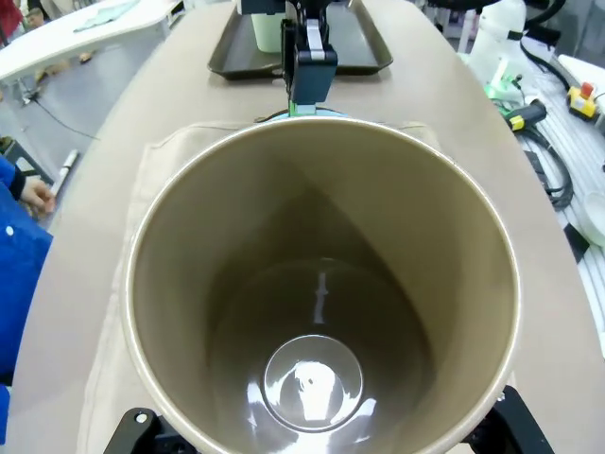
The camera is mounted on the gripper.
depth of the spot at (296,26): 217mm
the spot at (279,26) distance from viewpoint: 487mm
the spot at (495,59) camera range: 665mm
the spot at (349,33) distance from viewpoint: 581mm
